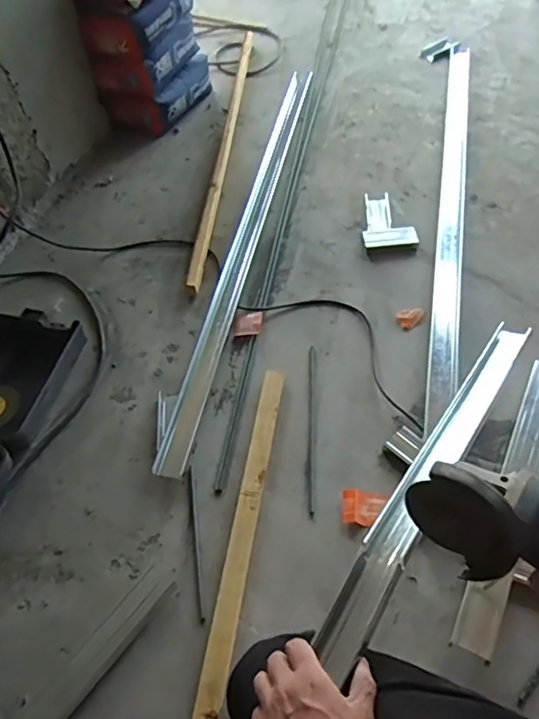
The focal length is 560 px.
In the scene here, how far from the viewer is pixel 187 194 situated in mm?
1276

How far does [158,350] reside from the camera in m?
1.021

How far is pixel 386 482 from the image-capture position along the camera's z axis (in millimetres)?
857

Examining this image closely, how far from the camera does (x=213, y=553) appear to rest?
79.8 cm

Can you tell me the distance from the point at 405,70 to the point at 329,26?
0.326m

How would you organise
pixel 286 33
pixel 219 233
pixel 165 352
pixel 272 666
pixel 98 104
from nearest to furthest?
1. pixel 272 666
2. pixel 165 352
3. pixel 219 233
4. pixel 98 104
5. pixel 286 33

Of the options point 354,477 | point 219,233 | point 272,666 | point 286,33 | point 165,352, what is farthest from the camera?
point 286,33

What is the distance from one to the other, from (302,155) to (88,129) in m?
0.507

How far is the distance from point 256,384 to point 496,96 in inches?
39.96

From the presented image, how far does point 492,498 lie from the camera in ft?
1.497

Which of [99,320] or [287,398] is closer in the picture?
[287,398]

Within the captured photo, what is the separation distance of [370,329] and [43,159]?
0.803 meters

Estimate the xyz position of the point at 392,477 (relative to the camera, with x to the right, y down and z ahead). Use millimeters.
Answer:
(188, 181, 862)

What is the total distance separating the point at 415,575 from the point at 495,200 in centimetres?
80.5

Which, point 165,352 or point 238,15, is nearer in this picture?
point 165,352

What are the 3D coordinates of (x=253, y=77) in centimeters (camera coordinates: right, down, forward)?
(-4.3, -77.0, 153.5)

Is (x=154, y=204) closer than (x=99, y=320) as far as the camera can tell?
No

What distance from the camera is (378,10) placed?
66.78 inches

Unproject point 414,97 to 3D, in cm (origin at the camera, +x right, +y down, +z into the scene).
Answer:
(36.7, -66.0, 141.7)

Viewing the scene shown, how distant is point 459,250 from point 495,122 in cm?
43.7

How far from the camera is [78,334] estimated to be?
103.6cm

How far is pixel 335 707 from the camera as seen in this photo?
48.7 centimetres

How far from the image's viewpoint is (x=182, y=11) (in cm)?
128.4
